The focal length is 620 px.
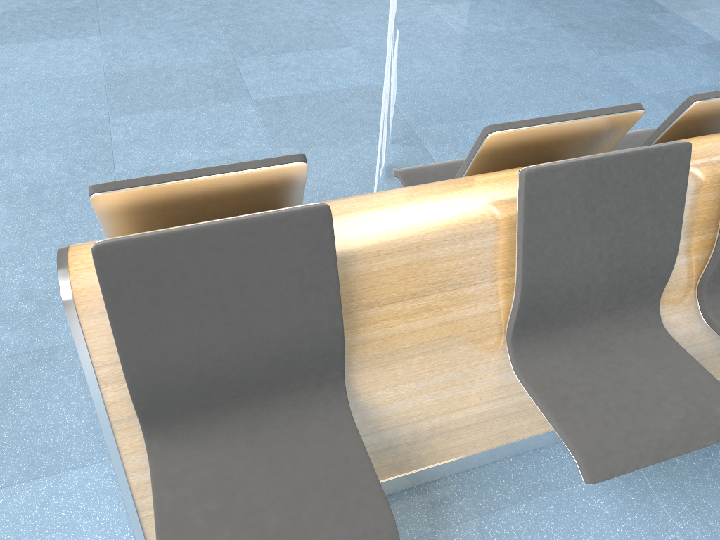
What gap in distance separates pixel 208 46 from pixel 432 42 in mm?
1407

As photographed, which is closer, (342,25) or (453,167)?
(453,167)

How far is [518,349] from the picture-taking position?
1.70m

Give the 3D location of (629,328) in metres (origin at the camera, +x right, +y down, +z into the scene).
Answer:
(0.78, 0.17, 1.79)

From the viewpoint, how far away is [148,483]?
1541 mm

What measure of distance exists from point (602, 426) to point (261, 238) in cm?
95

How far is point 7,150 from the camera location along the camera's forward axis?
2943mm

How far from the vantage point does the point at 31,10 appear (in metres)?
4.07

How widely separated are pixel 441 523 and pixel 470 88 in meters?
2.56

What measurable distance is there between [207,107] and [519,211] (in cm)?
227

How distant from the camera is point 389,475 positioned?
179cm

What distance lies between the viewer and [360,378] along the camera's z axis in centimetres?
162

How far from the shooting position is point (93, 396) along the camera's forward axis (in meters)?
1.40

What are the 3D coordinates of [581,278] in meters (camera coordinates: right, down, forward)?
(0.58, 0.02, 1.64)

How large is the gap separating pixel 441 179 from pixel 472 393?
0.83 meters

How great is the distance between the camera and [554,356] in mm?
1720

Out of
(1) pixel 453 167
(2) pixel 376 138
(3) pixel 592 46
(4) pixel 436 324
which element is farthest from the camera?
(3) pixel 592 46

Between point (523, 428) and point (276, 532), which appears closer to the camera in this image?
point (276, 532)

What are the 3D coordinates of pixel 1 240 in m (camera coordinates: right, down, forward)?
(-1.44, -0.12, 2.51)

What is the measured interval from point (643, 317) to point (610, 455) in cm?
49

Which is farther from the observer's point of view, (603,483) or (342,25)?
(342,25)

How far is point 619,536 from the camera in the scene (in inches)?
69.3

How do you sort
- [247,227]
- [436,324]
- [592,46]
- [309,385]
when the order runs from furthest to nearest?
1. [592,46]
2. [436,324]
3. [309,385]
4. [247,227]
